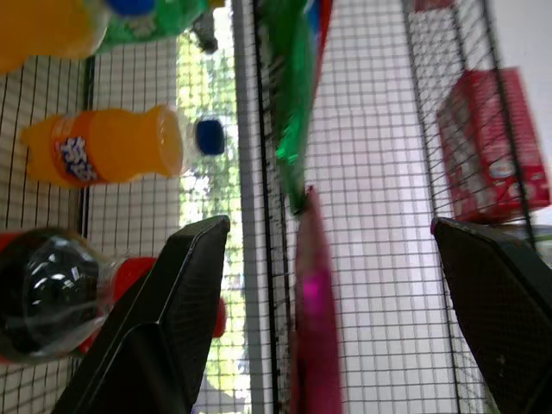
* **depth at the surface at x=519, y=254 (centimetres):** 6.9
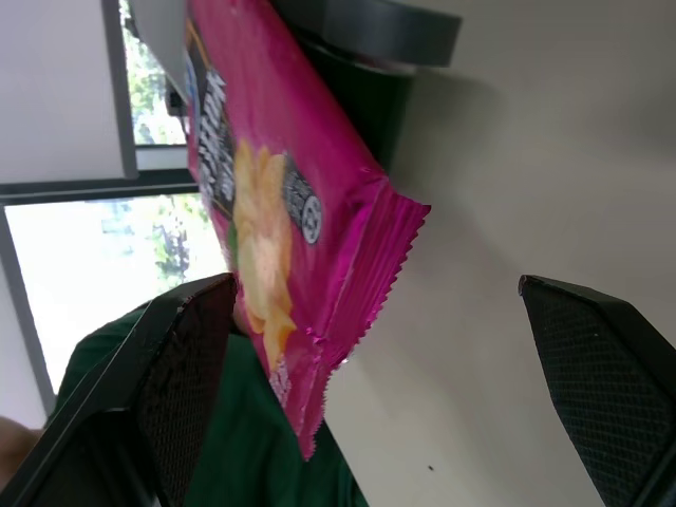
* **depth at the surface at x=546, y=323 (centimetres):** 9.2
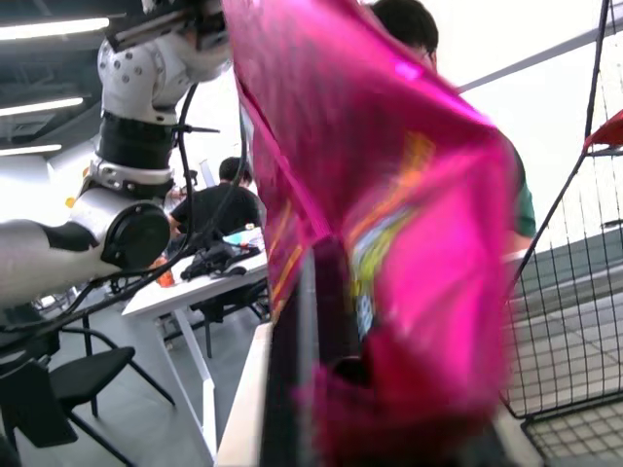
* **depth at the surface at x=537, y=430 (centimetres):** 29.5
